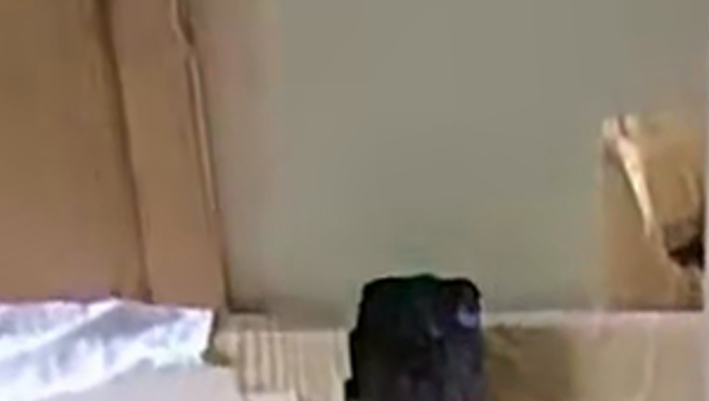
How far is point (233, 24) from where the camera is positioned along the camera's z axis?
76.5 centimetres

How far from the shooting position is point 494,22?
0.794 m

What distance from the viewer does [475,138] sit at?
802 millimetres

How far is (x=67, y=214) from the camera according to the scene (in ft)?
2.637

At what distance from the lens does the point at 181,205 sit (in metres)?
0.798

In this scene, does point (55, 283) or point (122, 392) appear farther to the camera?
point (55, 283)

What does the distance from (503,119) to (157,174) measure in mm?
157

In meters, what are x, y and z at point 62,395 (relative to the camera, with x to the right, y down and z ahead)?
(-0.122, 0.082, 0.734)

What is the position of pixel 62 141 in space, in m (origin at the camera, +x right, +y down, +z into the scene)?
(-0.131, -0.027, 0.786)

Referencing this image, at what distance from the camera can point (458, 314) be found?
0.763 m

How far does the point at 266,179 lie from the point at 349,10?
3.33 inches

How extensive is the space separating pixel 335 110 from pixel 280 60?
3.4 centimetres

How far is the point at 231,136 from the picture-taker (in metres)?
0.787

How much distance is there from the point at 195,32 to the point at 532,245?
18.3 cm

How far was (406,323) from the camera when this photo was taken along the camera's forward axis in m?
0.749

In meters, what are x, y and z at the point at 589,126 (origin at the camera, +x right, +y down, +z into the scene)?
(0.105, -0.033, 0.805)

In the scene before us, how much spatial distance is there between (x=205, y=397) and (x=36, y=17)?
0.180 meters

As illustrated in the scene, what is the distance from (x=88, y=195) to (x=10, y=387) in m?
0.101

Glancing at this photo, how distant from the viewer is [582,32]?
0.802 meters

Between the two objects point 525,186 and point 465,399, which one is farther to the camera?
point 525,186

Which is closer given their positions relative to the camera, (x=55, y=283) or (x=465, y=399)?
(x=465, y=399)
